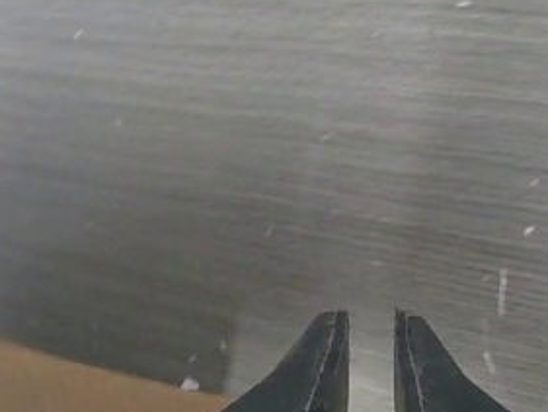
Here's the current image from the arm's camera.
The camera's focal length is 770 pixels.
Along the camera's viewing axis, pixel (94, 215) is 15.3 inches out.
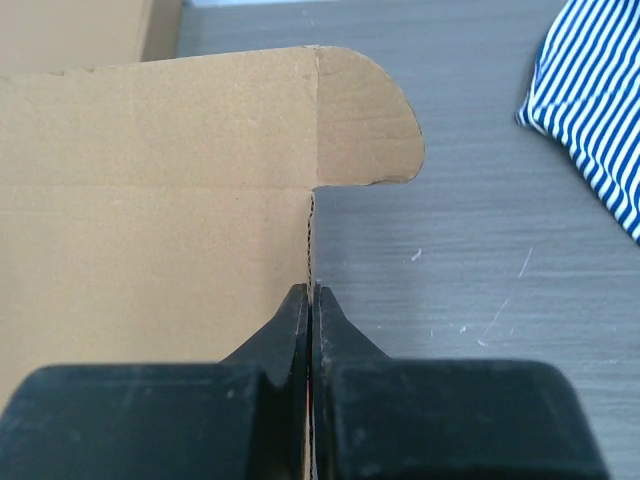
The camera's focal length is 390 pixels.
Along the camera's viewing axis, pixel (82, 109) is 7.8 inches out.
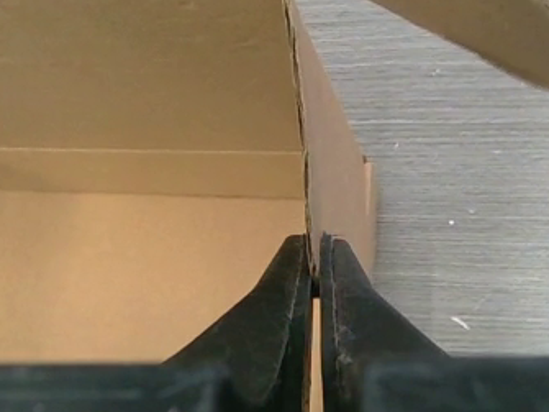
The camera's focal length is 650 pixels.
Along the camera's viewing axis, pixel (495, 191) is 12.9 inches out.
